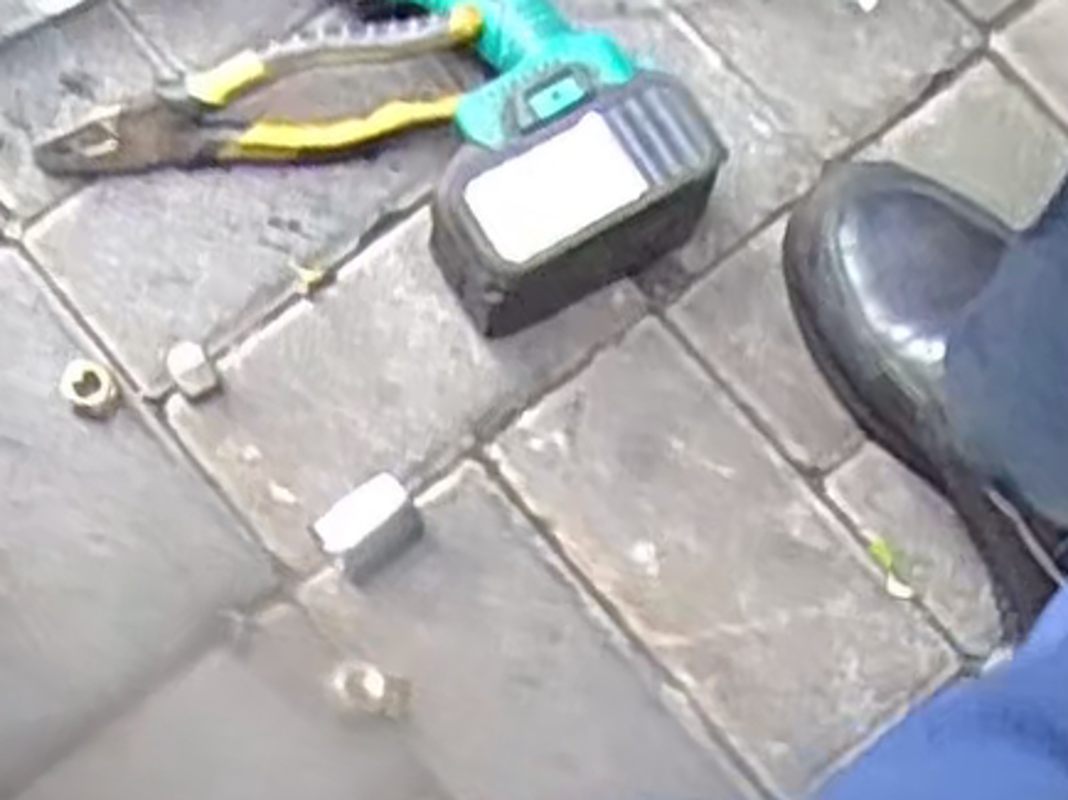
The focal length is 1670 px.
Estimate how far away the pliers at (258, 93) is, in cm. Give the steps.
Edge pixels: (33, 157), (484, 67)
Physical size parallel to the image plane ≈ 19.8 cm
Apparent size = sqrt((484 - 33)^2 + (157 - 67)^2) = 460 px
Depth = focal length * physical size / apparent size = 1670 * 19.8 / 460 = 71.9 cm
